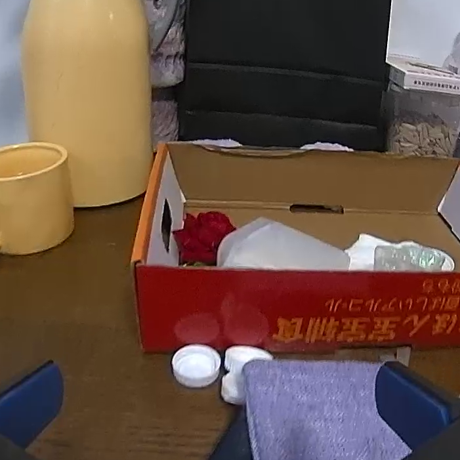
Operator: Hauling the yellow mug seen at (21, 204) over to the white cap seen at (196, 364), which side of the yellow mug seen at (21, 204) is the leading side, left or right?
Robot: right
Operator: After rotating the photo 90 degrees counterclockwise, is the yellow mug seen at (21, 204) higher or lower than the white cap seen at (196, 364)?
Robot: lower
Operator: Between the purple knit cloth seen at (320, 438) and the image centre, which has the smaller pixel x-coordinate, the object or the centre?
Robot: the centre
